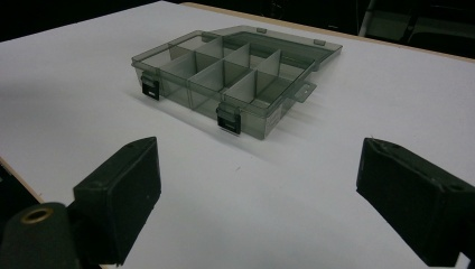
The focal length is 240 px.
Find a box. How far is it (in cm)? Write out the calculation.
Position in the image: (185, 91)
Edges: (134, 57), (311, 93)
Apparent size = √((311 - 134)² + (93 - 57)²) = 181 px
Real size ≈ 22.2 cm
Depth = focal length × real size / apparent size = 240 × 22.2 / 181 = 29.4 cm
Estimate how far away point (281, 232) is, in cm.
17.8
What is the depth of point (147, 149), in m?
0.083
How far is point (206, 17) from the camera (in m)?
0.563
